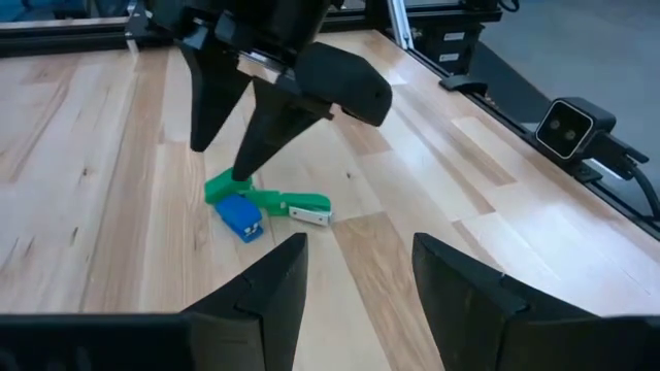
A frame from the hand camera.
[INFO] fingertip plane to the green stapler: 13.7 centimeters
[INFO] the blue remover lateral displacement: left by 7.4 centimeters
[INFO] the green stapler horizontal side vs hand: left
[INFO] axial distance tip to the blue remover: 11.2 centimeters
